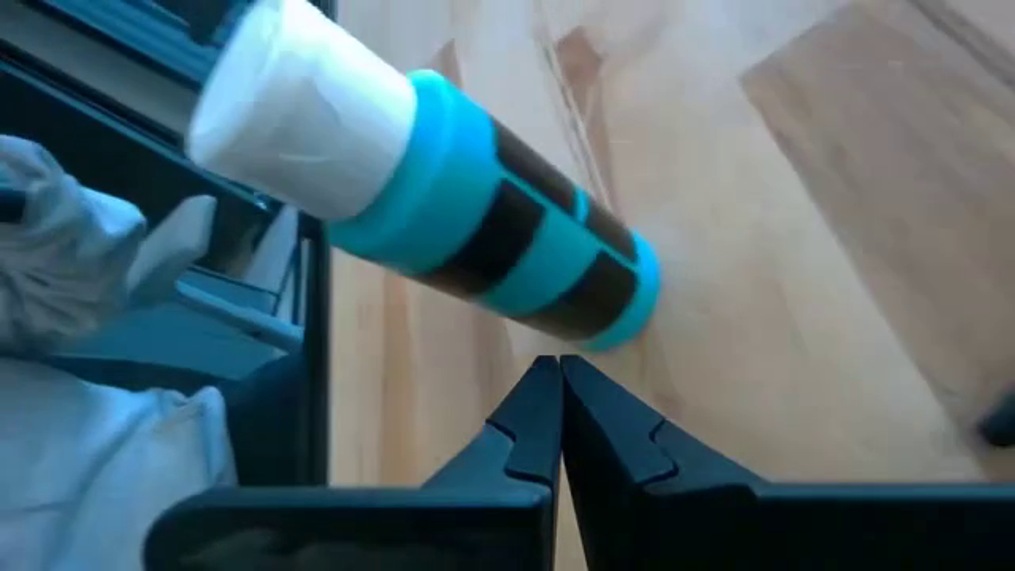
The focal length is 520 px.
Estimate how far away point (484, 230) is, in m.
0.087
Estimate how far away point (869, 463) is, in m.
0.093
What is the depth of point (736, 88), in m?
0.133
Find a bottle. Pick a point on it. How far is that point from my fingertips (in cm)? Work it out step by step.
Where the fingertips would meet: pixel (567, 373), depth ≈ 10.9 cm
Bottle: pixel (360, 141), depth ≈ 7.2 cm
Forward = object depth - fingertip depth = 7.2 - 10.9 = -3.7 cm
Right of the fingertips ≈ -3.2 cm
Down from the fingertips ≈ -3.8 cm
Straight-line distance = √(forward² + right² + down²) = √((-3.7)² + (-3.2)² + (-3.8)²) = 6.2 cm
